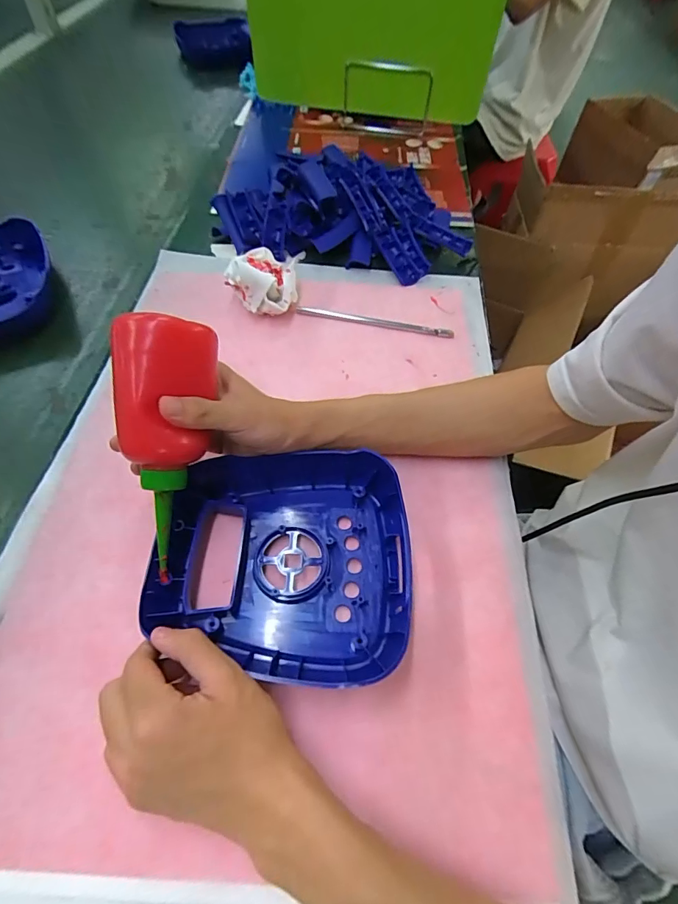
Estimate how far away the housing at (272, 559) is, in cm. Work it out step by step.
Opposite edges: (144, 577), (413, 577)
Physical span ≈ 20.0 cm
Span in the image = 413 - 144 = 269 px
Focal length ≈ 440 px
Distance from the camera = focal length * physical span / span in the image = 440 * 20.0 / 269 = 32.7 cm
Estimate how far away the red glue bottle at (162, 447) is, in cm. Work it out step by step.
Opposite edges: (163, 314), (163, 582)
Physical span ≈ 17.8 cm
Span in the image = 582 - 314 = 268 px
Distance from the camera = focal length * physical span / span in the image = 440 * 17.8 / 268 = 29.2 cm
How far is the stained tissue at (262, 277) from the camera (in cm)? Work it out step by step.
Opposite edges: (225, 281), (297, 281)
Physical span ≈ 8.0 cm
Span in the image = 297 - 225 = 72 px
Distance from the camera = focal length * physical span / span in the image = 440 * 8.0 / 72 = 48.9 cm
